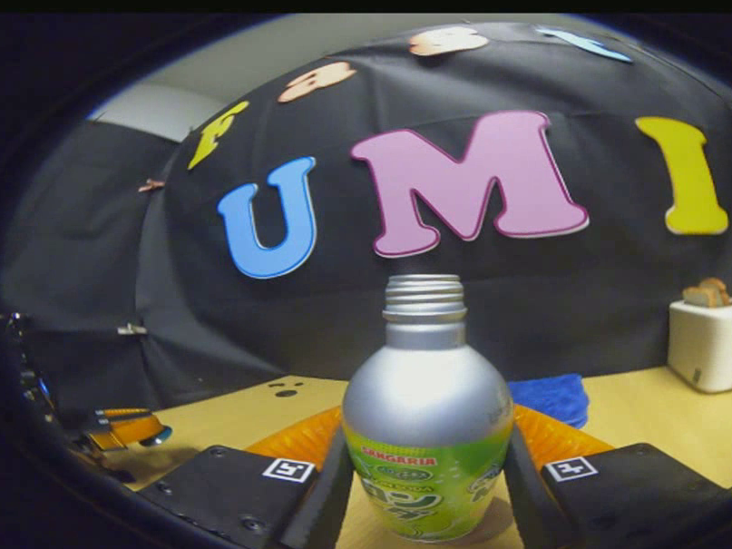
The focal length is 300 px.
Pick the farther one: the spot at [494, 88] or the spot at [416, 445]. The spot at [494, 88]
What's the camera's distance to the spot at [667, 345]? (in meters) 0.276 meters
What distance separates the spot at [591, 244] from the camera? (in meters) 0.337 meters
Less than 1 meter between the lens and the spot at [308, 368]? Yes
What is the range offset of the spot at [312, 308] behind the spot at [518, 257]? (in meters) 0.204 meters
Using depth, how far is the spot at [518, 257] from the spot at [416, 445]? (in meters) 0.407 meters
